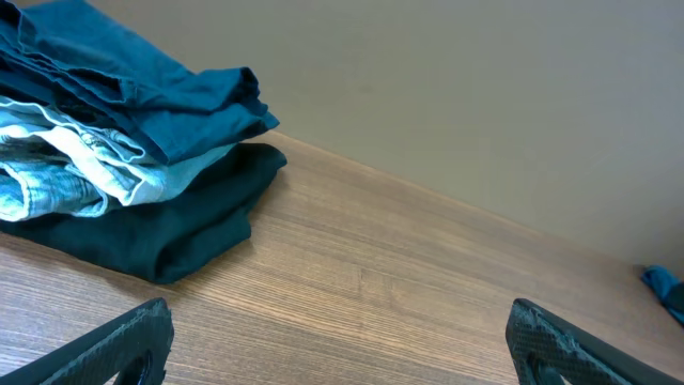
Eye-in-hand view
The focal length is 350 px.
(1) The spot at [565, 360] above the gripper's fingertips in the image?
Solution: No.
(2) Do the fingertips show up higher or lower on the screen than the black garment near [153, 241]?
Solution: The fingertips are lower in the photo.
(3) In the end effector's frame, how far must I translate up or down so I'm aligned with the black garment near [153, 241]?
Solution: Move 7.0cm down.
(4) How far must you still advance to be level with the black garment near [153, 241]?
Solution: The black garment near [153, 241]: 14.0cm.
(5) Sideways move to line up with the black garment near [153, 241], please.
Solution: Approximately 13.8cm left.
